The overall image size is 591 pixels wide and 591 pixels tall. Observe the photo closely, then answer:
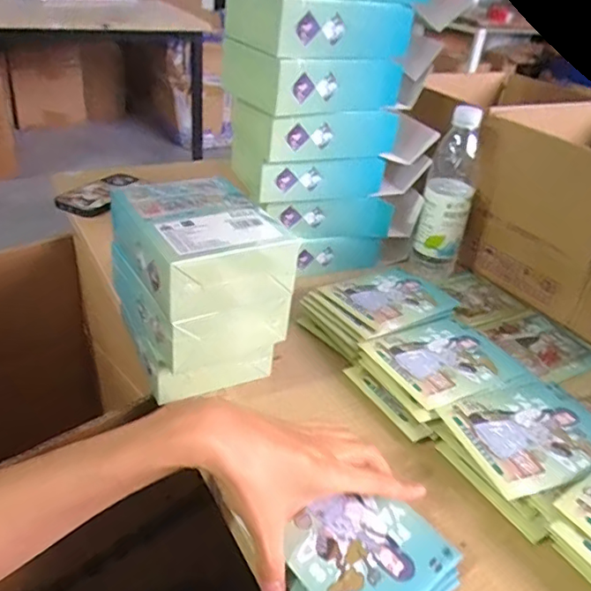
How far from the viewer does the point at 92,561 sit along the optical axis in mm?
634

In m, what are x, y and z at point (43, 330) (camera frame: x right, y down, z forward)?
(-0.405, 0.056, 0.886)

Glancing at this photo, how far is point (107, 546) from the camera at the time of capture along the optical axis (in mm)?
636

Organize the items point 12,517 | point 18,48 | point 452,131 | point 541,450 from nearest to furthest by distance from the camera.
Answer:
point 12,517
point 541,450
point 452,131
point 18,48

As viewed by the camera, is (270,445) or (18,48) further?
(18,48)

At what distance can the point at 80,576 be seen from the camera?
24.40 inches

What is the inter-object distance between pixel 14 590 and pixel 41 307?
422mm

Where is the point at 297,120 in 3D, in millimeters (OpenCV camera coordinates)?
(2, -188, 592)

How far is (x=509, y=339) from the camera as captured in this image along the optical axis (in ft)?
2.163

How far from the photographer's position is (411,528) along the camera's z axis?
1.337ft

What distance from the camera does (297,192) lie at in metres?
0.666

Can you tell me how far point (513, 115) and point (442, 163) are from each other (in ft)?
0.463

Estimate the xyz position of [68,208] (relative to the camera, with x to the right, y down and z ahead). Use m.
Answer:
(-0.343, -0.131, 0.831)

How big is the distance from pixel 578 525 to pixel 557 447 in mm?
81

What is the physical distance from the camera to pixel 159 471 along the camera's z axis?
1.131 feet

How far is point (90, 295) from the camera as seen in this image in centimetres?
88.8

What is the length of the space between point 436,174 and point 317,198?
0.167 meters

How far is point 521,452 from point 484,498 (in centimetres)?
5.0

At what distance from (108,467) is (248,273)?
0.606ft

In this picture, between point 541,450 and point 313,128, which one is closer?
point 541,450

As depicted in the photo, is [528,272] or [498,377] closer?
[498,377]

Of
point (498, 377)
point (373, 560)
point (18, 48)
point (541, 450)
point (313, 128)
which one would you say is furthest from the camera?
point (18, 48)

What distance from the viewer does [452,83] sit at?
94.8 cm
